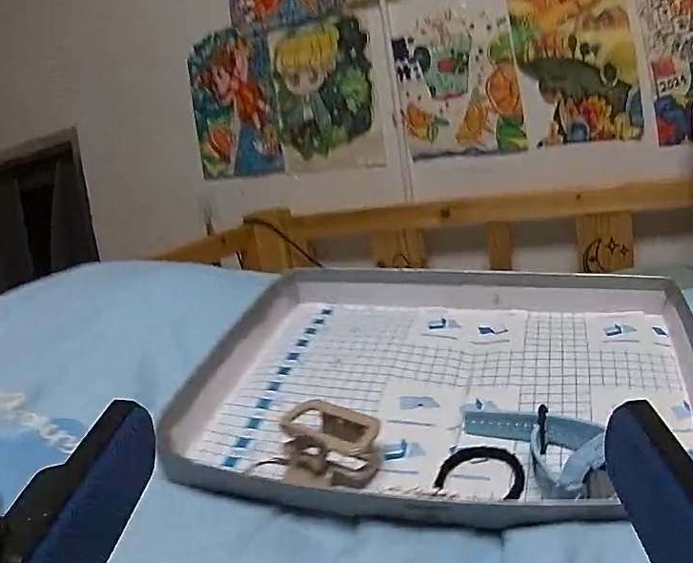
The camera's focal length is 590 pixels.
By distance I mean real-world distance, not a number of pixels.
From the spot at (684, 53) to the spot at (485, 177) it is 0.5 m.
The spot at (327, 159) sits 1.3 m from the camera.
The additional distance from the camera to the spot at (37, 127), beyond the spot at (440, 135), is 0.5 m.
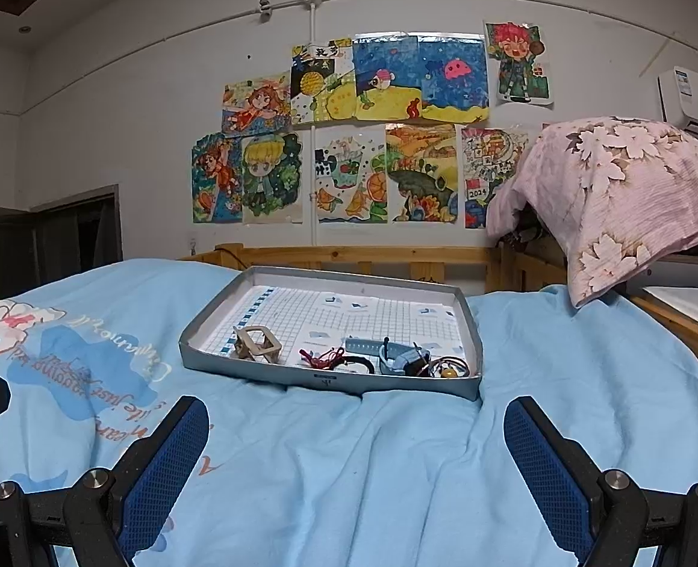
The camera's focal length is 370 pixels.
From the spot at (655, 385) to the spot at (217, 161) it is 1.5 m.
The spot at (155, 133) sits 1.4 m from the camera.
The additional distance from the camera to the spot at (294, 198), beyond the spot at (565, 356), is 1.0 m.
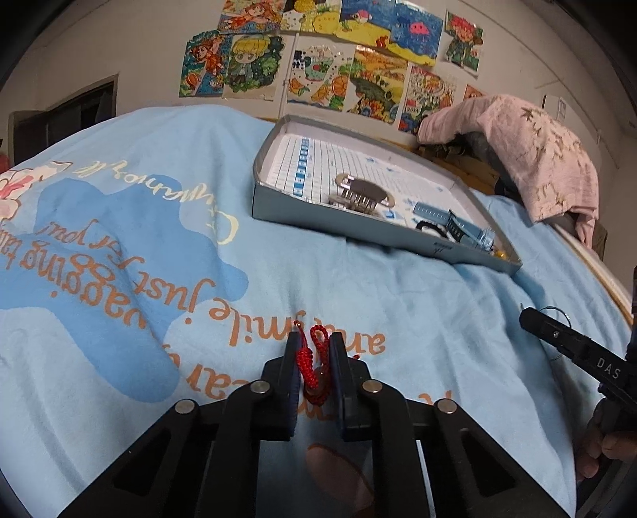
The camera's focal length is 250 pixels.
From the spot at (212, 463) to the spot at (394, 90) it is 1.3 m.
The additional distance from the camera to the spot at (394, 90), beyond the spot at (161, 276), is 0.7 m.
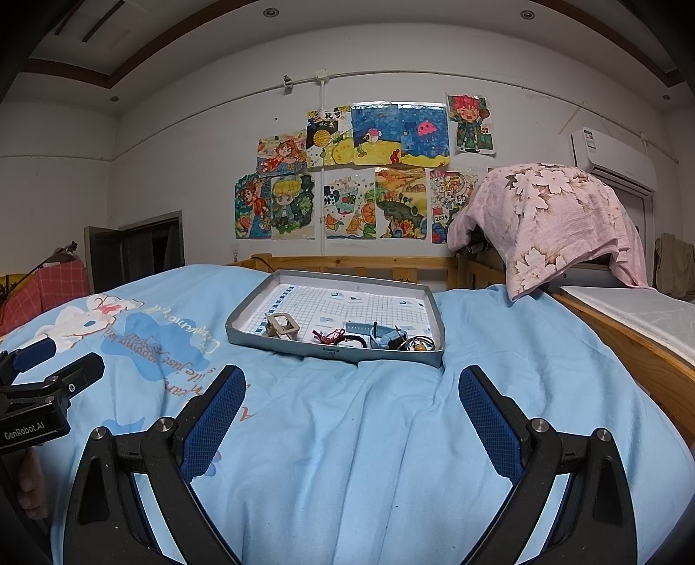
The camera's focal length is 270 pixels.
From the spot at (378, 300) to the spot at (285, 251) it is 1.0 m.
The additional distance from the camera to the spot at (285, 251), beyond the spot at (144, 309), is 1.0 m.
